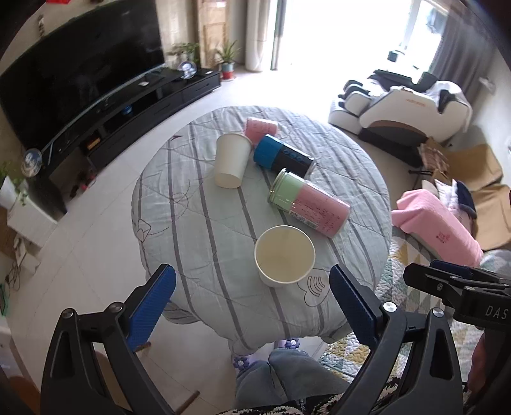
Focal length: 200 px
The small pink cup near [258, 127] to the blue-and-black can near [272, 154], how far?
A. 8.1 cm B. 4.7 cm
A.
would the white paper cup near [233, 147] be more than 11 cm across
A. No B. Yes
A.
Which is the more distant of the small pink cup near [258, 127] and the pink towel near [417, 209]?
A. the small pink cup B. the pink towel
B.
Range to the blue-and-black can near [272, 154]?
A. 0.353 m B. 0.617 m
A.
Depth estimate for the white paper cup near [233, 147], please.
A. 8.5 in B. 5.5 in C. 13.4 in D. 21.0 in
C.
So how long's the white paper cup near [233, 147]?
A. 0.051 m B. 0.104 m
B.
